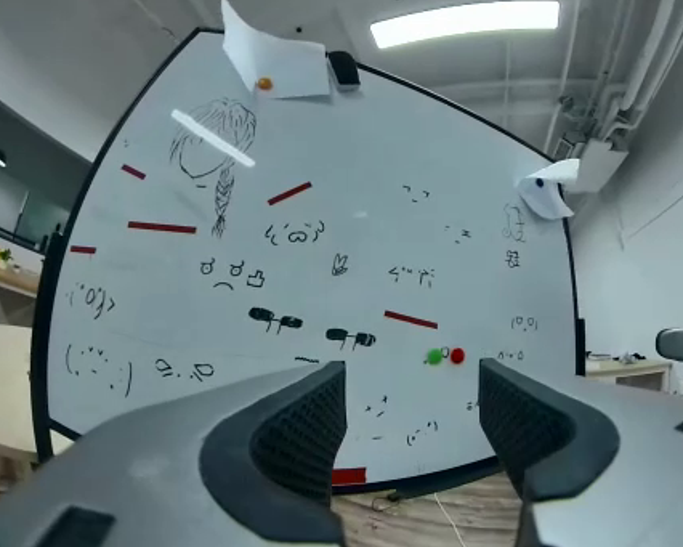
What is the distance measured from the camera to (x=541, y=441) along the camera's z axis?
4.7 cm

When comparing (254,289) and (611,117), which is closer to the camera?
(254,289)

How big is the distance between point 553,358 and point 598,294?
3296mm

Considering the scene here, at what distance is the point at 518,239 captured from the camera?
485 millimetres

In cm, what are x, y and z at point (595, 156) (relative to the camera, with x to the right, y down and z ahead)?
(260.8, -122.1, 144.6)

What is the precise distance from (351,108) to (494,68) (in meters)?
2.32

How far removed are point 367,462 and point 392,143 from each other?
1.993 feet

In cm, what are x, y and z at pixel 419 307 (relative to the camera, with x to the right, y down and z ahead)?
(13.6, 6.3, 41.8)

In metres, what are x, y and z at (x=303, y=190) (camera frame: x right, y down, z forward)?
(-0.070, -0.144, 0.419)

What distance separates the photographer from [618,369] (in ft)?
2.94

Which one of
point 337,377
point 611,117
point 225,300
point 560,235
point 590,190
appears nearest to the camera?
point 337,377

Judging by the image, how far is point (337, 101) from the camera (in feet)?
1.51

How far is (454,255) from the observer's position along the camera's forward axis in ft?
1.46

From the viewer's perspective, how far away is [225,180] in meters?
0.40

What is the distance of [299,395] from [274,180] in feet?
1.33

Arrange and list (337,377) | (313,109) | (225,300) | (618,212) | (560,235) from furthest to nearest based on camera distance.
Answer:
(618,212) > (560,235) > (313,109) > (225,300) > (337,377)

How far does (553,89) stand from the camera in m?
1.36

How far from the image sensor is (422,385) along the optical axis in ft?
1.29

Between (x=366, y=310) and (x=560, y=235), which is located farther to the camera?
(x=560, y=235)

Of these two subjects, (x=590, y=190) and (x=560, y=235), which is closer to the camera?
(x=560, y=235)

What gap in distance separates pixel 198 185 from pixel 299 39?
2.65m

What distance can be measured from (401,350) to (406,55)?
8.639ft

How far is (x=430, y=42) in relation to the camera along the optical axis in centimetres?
152.3
